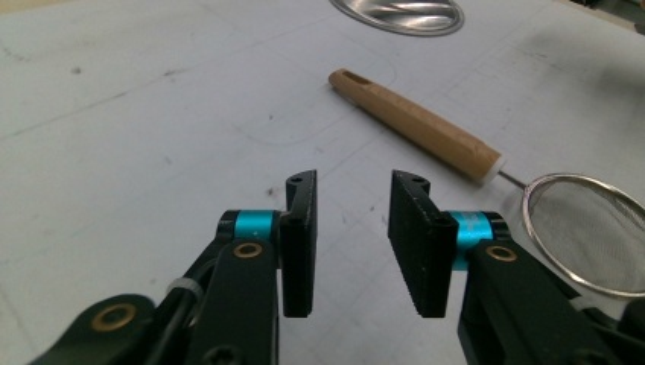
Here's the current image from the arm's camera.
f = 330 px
**Question:** How much distance separates the camera from pixel column 394, row 29?
**Answer:** Around 12.0 inches.

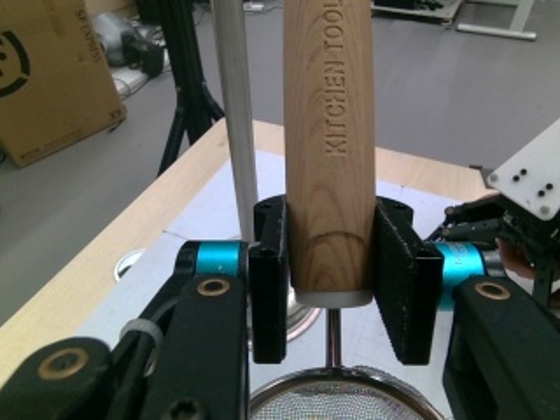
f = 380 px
**Question:** How much distance separates the camera from pixel column 424, row 139?
**Answer:** Around 65.7 inches.

